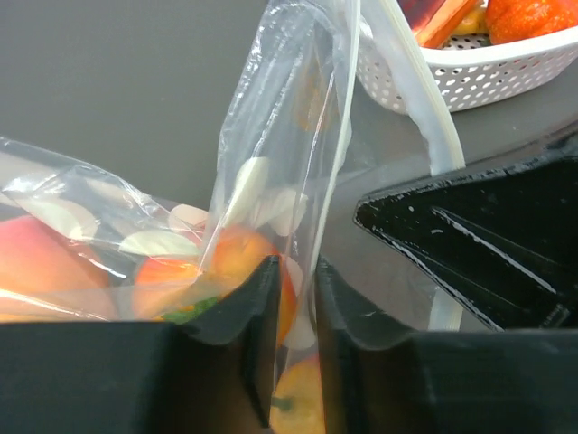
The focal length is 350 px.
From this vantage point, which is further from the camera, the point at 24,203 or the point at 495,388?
the point at 24,203

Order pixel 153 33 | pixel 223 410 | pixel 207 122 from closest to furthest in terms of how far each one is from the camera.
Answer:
pixel 223 410
pixel 207 122
pixel 153 33

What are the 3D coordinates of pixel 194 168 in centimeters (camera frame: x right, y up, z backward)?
(-8.6, 4.3, -30.7)

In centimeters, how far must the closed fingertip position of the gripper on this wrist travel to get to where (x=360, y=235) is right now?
13.3

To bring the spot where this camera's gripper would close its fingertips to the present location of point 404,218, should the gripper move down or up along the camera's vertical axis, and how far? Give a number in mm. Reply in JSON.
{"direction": "up", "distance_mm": 19}

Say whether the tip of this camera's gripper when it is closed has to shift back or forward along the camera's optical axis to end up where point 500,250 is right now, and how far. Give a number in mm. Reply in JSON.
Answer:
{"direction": "back", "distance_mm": 32}

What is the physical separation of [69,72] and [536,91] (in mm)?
466

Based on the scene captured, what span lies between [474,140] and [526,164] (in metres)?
0.225

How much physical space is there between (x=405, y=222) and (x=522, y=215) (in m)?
0.040

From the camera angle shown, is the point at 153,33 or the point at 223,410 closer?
the point at 223,410

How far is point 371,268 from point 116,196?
21.7 cm

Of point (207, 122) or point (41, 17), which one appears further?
point (41, 17)

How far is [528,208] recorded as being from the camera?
0.109 meters

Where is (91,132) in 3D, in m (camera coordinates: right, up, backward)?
(-0.190, 0.080, -0.330)

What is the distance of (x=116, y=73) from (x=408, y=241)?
14.06 inches

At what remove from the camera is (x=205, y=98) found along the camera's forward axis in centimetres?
34.2

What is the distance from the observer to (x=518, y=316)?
0.384ft

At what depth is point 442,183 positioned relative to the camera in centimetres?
12.4

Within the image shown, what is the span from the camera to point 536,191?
10.6 centimetres

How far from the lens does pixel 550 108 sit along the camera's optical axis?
0.315 meters

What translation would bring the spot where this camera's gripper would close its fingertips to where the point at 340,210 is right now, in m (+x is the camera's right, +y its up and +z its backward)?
(0.036, 0.025, -0.133)

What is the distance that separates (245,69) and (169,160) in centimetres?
12.2

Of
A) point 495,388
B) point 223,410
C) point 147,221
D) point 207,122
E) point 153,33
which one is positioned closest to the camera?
point 495,388

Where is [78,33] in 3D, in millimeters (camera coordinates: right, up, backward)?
(-243, 207, -394)

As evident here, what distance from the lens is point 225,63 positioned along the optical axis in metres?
0.361

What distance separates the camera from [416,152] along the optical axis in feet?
0.992

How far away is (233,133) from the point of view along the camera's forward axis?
12.36 inches
